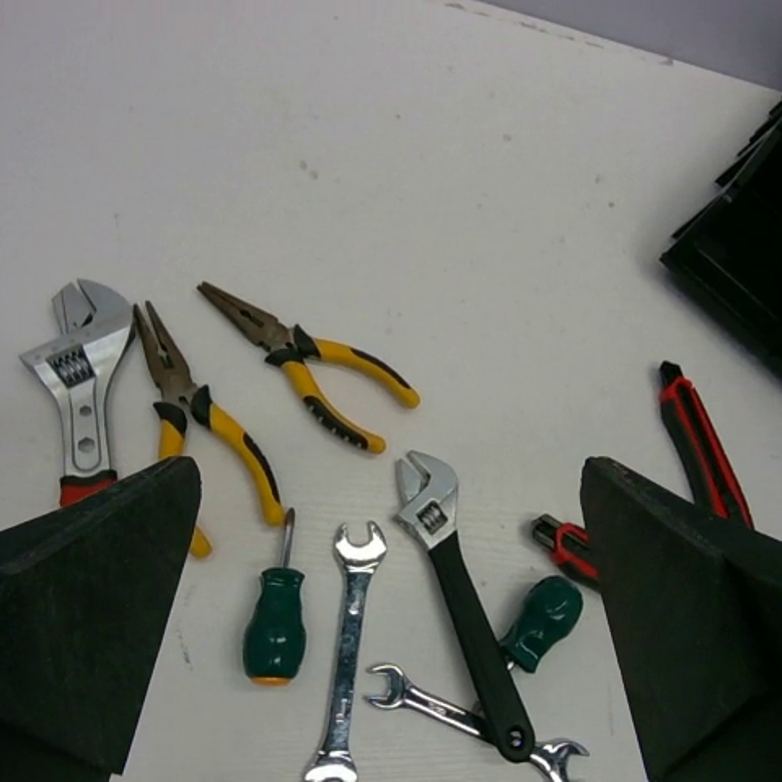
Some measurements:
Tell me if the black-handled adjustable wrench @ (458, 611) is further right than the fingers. yes
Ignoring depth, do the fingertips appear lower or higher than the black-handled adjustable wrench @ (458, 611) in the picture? higher
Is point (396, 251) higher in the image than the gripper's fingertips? yes
